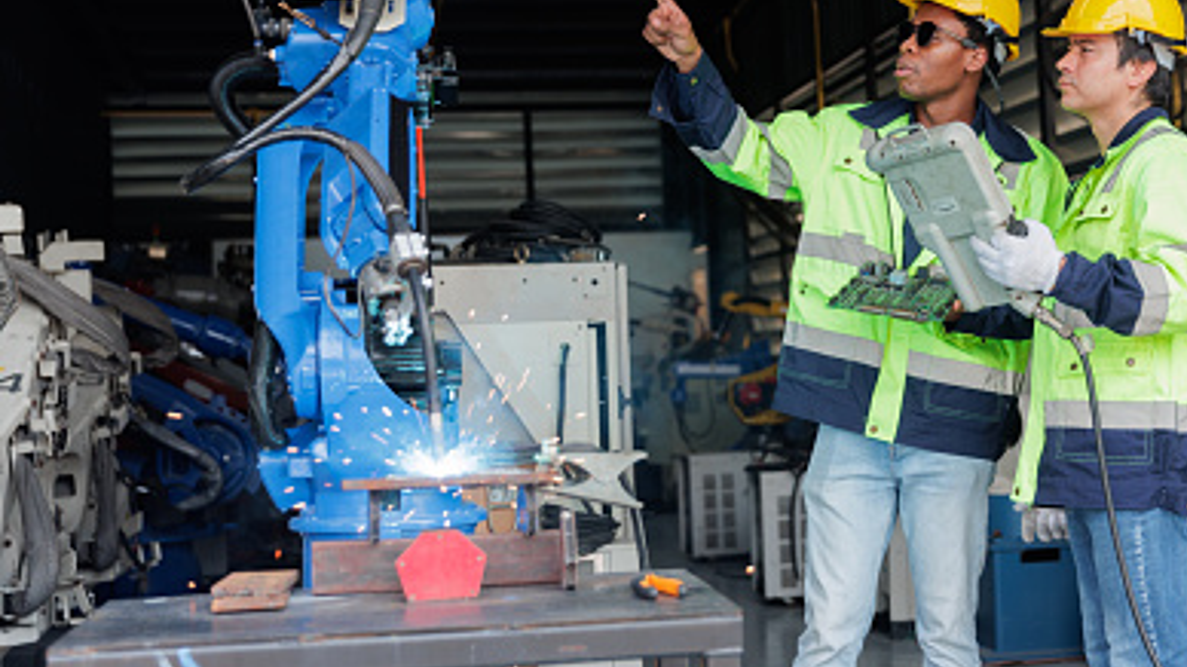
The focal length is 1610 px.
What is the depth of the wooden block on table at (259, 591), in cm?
219.3
